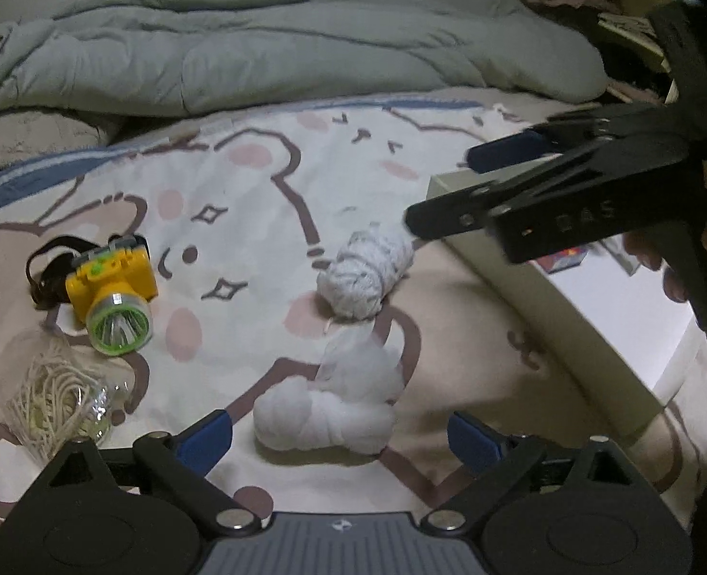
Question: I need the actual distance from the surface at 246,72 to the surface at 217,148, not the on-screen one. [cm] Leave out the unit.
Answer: 24.9

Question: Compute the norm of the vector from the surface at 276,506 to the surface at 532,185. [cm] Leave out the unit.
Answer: 18.7

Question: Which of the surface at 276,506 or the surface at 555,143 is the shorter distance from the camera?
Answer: surface at 276,506

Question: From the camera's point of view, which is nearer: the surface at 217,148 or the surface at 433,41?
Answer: surface at 217,148

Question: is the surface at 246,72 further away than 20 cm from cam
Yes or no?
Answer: Yes.

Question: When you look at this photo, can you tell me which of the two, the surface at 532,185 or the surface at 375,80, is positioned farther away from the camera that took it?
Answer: surface at 375,80

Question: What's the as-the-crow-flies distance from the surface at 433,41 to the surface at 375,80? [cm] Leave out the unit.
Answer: 21.3

